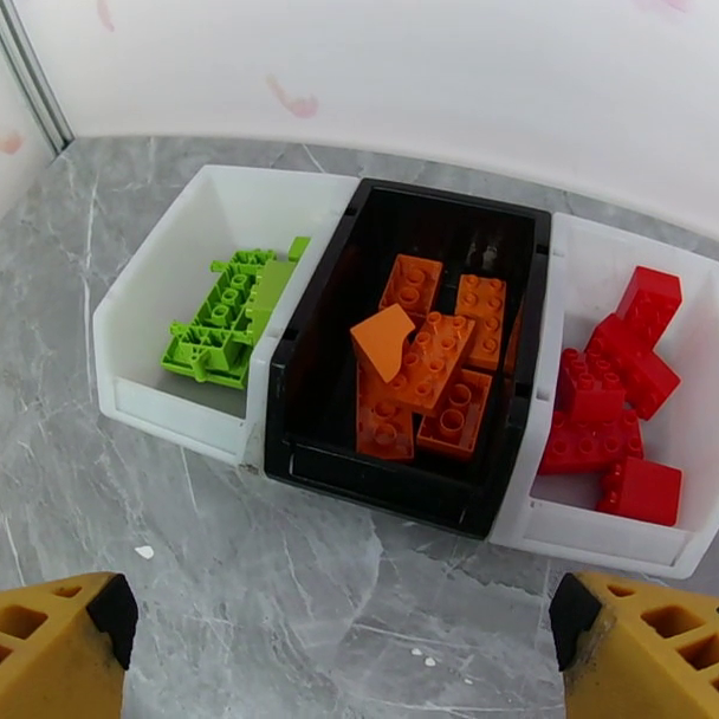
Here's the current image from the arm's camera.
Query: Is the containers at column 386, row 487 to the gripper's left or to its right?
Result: Right
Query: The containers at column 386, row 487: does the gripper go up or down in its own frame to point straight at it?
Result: Down
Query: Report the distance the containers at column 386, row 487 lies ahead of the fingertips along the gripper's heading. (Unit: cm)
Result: Around 12.4 cm
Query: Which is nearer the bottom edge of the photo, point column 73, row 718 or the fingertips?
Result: Point column 73, row 718
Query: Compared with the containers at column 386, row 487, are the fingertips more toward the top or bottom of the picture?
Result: Bottom
